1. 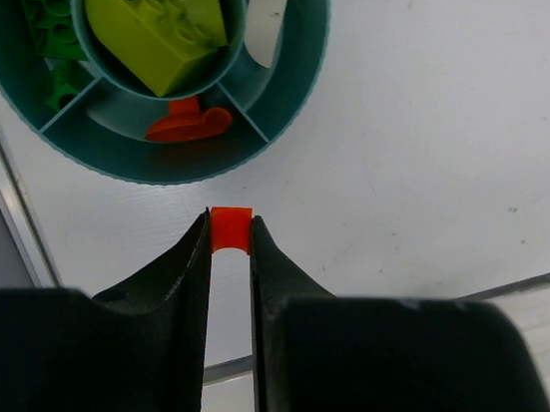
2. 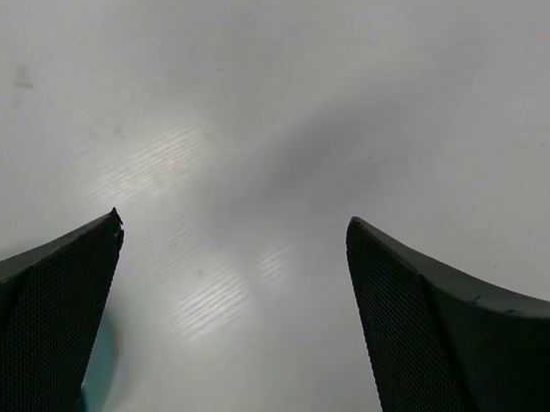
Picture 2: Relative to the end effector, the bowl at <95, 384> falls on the left.
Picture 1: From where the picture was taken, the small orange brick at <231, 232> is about one hundred forty-six millimetres away.
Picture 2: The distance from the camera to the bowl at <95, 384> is three hundred ninety-three millimetres.
